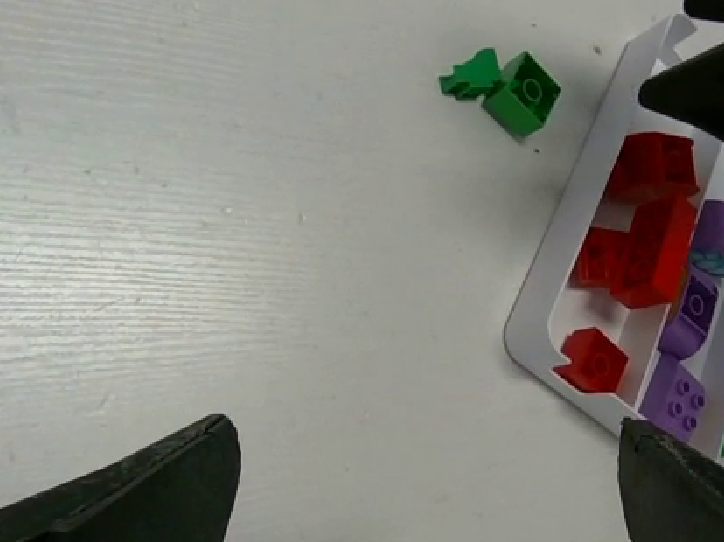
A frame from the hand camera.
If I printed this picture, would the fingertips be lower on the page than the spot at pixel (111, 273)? yes
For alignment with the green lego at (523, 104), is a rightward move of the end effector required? yes
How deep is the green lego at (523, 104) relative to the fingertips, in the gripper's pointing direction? 27.3 centimetres
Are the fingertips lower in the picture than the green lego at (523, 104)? yes
